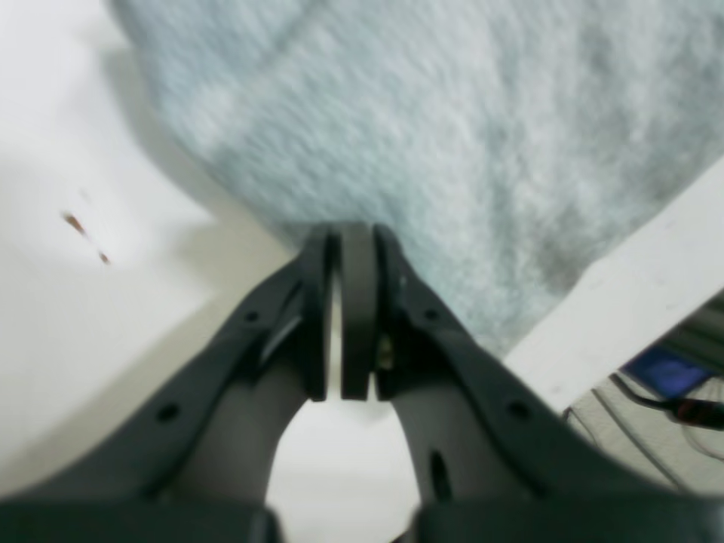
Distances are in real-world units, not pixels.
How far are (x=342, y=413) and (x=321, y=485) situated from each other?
3.5 cm

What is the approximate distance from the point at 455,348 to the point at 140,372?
0.136 metres

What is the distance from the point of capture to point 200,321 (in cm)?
15.7

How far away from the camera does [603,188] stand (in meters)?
0.144

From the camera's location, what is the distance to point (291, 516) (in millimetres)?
177

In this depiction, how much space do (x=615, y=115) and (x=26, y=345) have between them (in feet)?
0.754

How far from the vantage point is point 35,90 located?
0.136 m

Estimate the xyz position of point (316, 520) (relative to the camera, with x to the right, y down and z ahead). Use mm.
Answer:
(-20, 110, 179)

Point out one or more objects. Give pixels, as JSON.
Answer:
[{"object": "grey cloth", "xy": [461, 136]}]

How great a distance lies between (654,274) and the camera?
0.175 m

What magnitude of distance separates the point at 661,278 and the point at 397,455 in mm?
134

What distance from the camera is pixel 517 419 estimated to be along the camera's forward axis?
62 millimetres

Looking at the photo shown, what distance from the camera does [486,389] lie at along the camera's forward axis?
0.067 meters

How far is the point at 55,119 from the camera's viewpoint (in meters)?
0.138

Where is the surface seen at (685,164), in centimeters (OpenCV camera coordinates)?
(11.4, -3.8, 14.8)
